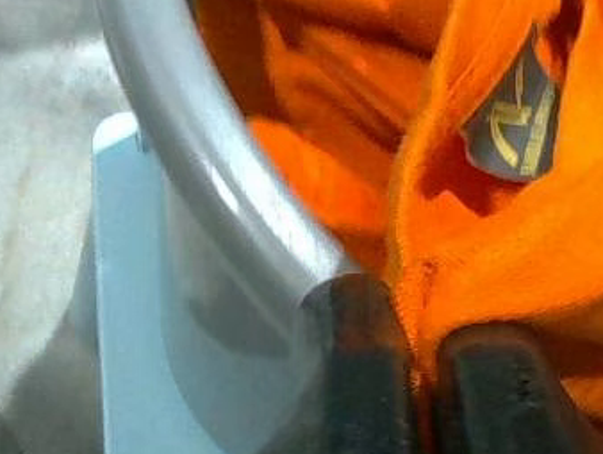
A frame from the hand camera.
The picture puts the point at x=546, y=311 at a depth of 8.6 centimeters.
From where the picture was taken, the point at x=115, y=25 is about 14.0 centimeters away.
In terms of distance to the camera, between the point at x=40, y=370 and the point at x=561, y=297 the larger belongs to the point at x=40, y=370.
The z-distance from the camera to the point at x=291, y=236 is 11.7 centimeters.
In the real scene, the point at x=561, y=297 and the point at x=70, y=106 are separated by 72.7 centimeters, point to point.
